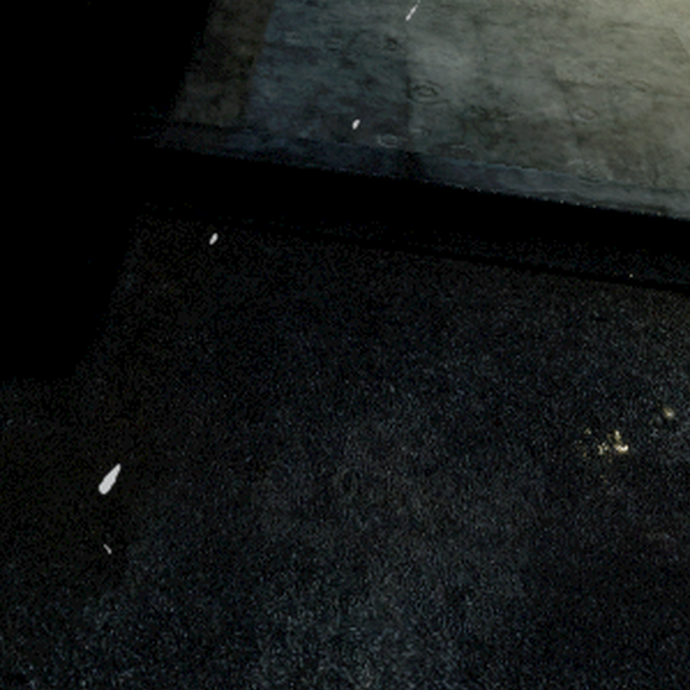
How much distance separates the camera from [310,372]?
4.22m

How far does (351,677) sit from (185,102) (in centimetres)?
381

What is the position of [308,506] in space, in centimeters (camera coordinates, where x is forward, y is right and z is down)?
(375, -20, 74)

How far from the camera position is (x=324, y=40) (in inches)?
236

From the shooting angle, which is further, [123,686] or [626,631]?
[626,631]

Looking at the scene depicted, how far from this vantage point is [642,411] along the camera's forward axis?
443 cm

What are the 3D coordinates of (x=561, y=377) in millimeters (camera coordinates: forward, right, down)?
(4493, 1207, 140)

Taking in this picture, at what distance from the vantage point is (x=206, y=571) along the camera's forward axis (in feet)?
11.4

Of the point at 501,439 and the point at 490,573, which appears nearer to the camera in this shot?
the point at 490,573

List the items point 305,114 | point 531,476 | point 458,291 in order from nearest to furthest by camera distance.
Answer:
1. point 531,476
2. point 458,291
3. point 305,114

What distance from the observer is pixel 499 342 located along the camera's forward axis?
4.58 meters

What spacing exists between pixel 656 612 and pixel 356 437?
1.50 m

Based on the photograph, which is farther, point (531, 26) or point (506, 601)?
point (531, 26)

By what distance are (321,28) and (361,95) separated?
106 cm

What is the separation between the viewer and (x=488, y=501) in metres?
3.94

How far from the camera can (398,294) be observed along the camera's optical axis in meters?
4.69

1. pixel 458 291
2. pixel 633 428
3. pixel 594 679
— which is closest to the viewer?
pixel 594 679

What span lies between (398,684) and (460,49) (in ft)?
16.0

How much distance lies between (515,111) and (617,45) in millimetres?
1690

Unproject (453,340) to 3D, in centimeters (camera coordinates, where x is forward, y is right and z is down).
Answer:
(453, 62, -6)

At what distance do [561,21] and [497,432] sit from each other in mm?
4468

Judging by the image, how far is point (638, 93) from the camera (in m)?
6.10

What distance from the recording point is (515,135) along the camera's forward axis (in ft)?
18.0
